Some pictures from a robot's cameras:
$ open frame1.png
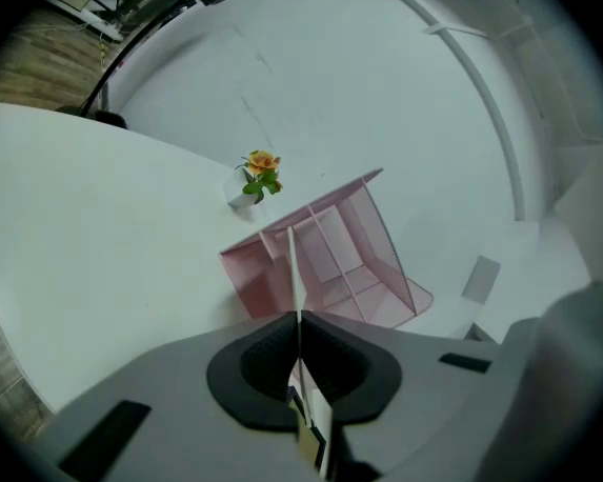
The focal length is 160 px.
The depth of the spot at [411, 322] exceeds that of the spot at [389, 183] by 141 mm.
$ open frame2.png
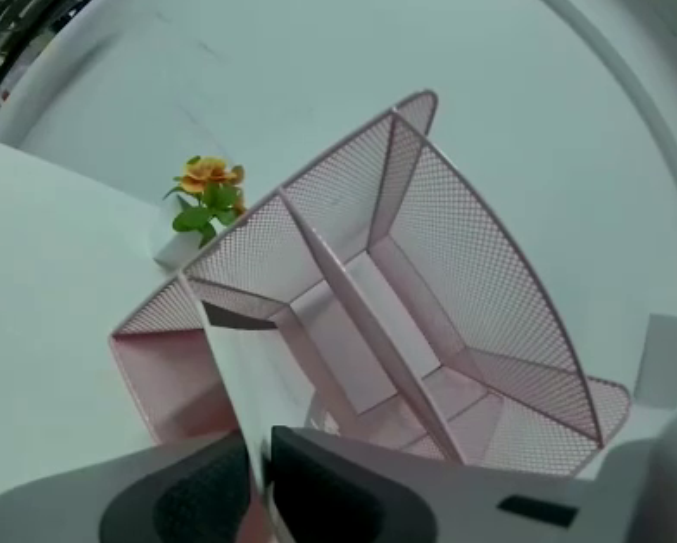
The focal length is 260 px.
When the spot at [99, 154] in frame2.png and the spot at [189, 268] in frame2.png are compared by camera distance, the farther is the spot at [99, 154] in frame2.png.
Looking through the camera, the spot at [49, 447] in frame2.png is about 56 mm away.
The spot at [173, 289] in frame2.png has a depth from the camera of 137 mm.
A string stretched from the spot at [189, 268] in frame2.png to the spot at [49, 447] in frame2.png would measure 126 mm.
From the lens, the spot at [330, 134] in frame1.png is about 487 mm away.
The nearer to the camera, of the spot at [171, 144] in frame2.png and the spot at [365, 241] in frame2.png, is the spot at [365, 241] in frame2.png.
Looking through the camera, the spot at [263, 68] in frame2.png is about 526 mm away.
